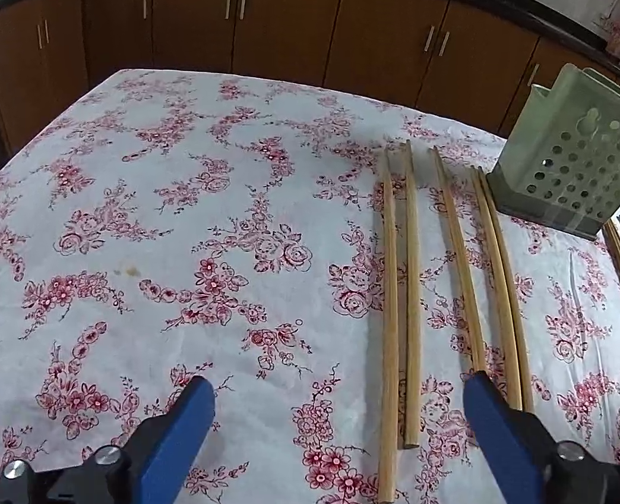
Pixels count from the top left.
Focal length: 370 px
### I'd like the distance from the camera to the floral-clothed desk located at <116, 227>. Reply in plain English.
Roughly 21.0 centimetres.

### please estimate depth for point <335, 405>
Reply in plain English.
The camera is 15.7 centimetres from point <335, 405>.

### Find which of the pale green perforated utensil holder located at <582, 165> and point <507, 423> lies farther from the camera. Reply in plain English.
the pale green perforated utensil holder located at <582, 165>

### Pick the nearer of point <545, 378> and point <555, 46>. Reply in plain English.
The nearer one is point <545, 378>.

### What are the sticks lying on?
A table with a floral cloth

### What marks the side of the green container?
It has rows of round holes in its side.

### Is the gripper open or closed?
The gripper is open, with a wide gap between its fingers.

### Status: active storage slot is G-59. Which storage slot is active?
G-59

